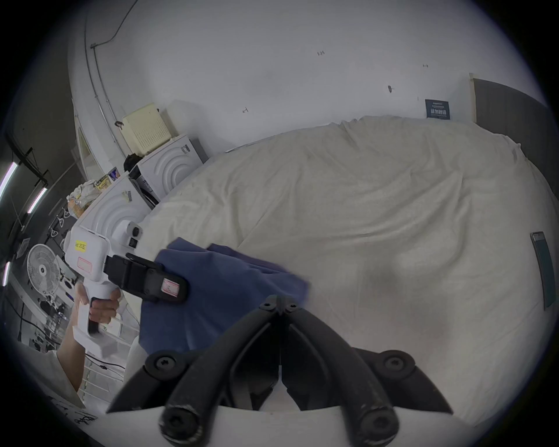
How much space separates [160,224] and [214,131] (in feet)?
3.426

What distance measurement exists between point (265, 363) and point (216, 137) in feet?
5.185

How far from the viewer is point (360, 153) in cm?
41.3

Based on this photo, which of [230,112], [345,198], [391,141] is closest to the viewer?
[345,198]

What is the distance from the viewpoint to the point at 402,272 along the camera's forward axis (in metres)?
0.168

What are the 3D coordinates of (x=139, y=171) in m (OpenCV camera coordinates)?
(-1.004, -0.378, 0.875)

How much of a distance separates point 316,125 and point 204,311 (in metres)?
1.113

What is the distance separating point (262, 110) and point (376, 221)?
112.1 cm

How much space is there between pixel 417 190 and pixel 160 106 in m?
2.139

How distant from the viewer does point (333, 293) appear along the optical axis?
190 millimetres

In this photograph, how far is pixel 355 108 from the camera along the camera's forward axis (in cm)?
75.9

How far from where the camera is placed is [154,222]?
0.655 meters

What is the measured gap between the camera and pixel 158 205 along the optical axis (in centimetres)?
86.0

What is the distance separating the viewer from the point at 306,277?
21.9 centimetres

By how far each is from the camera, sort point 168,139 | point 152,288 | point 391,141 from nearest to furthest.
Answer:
point 152,288 < point 391,141 < point 168,139

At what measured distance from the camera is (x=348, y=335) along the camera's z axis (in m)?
0.147

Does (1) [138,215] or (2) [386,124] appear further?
(1) [138,215]

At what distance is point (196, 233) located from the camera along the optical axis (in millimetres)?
410

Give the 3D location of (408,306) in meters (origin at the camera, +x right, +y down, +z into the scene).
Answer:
(0.150, 0.096, 0.137)

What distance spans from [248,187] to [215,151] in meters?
1.192

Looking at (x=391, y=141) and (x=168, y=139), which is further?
(x=168, y=139)

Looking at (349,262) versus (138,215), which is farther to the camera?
(138,215)

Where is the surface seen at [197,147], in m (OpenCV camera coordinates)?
(-0.837, -0.778, 1.441)
